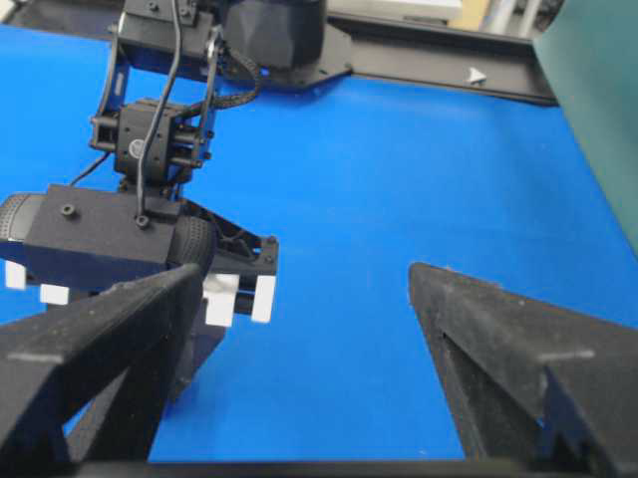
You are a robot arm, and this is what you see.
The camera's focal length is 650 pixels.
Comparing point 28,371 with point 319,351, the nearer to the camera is point 28,371.
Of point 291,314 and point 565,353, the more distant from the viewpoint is point 291,314.
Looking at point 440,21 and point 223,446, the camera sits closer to point 223,446.
